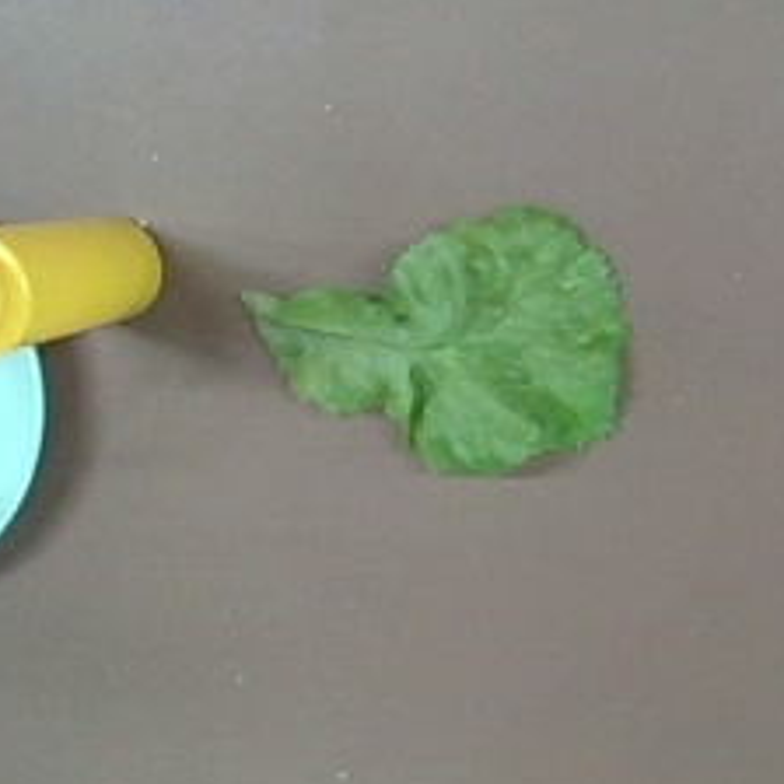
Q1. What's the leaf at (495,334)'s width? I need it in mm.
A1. 143mm

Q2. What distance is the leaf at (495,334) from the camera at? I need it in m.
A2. 0.594m

